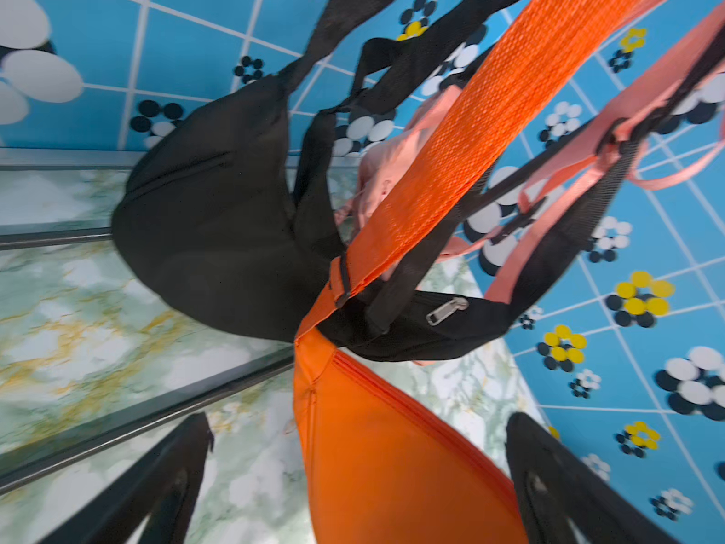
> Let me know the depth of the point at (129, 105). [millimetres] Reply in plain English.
From the viewpoint of this photo, the point at (129, 105) is 343 mm away.
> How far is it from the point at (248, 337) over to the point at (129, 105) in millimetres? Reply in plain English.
The estimated distance from the point at (129, 105) to the point at (248, 337) is 292 mm.
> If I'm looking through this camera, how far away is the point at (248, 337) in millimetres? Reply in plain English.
The scene depth at the point at (248, 337) is 380 mm.
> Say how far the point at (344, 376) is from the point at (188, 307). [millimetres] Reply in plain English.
The distance of the point at (344, 376) from the point at (188, 307) is about 201 mm.
